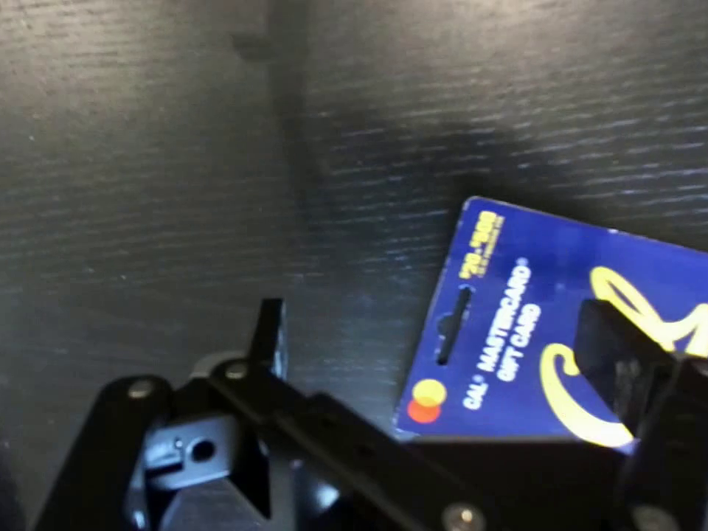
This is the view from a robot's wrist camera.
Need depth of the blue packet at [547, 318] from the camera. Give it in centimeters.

19.0 centimeters

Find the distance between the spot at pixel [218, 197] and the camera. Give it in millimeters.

185 millimeters

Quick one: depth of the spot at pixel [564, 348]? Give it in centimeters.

19.3 centimeters

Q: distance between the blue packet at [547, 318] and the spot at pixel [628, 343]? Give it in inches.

2.1 inches

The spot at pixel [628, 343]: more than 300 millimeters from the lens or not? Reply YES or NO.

NO

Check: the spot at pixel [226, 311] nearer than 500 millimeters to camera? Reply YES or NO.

YES

